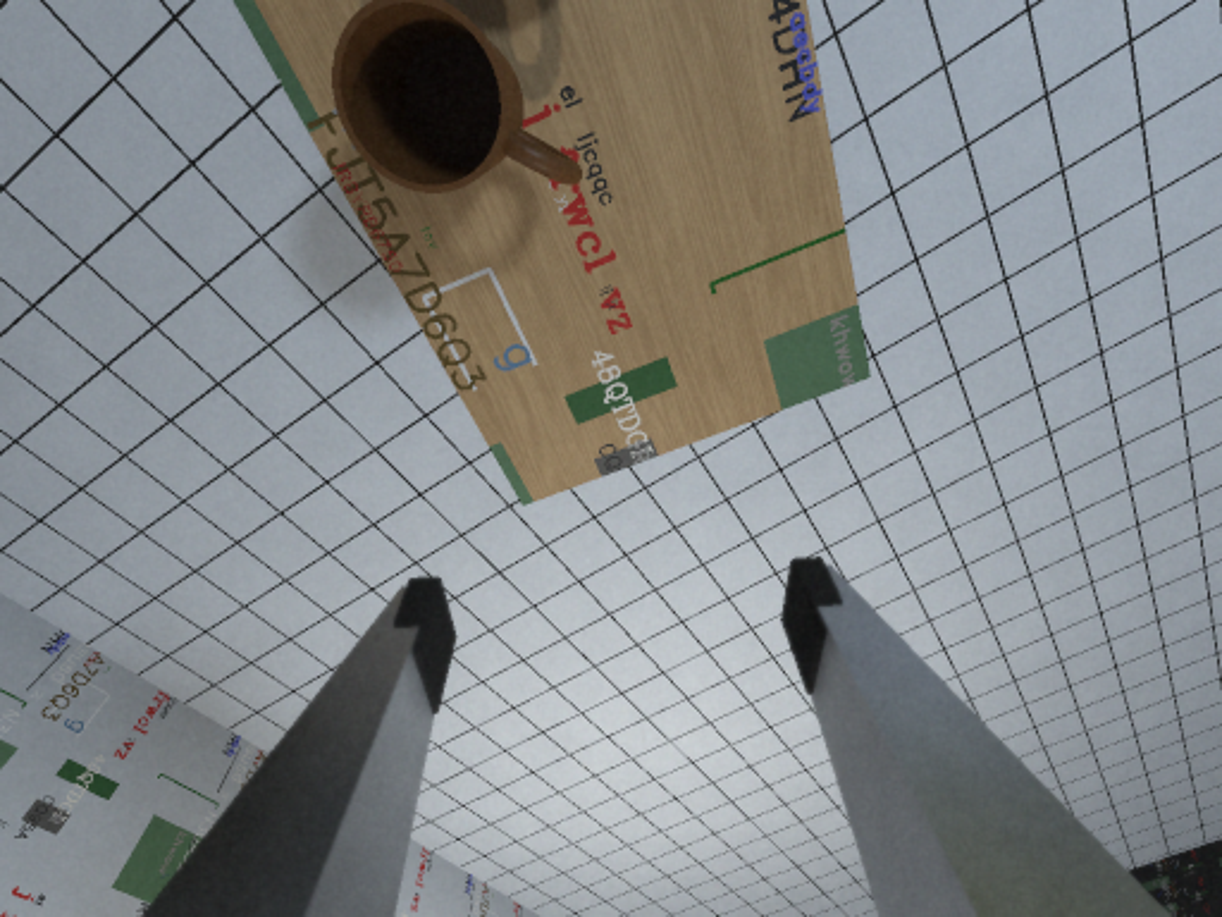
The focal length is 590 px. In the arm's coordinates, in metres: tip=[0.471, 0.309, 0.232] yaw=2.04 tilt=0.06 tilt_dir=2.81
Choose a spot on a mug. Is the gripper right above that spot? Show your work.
Mug: pixel (433, 99)
Going straight down, the gripper lands at: (579, 270)
Offset right in the image ≈ -0.071 m
Offset up in the image ≈ 0.094 m
Image right, in the arm's axes = (cos(yaw), sin(yaw)) = (cos(2.04), sin(2.04)) = (-0.452, 0.892)
Image up, in the arm's axes = (-sin(yaw), cos(yaw)) = (-0.892, -0.452)
Move = offset right * image right + offset up * image up = -0.071 * (-0.452, 0.892) + 0.094 * (-0.892, -0.452) = (-0.052, -0.106) m
Target = tip + move = (0.471, 0.309) + (-0.052, -0.106) = (0.419, 0.203) m
Length of the move = sqrt((-0.052)^2 + (-0.106)^2) = 0.118 m
Lined up (within 0.02 m)? 0.118 >= 0.02, so no
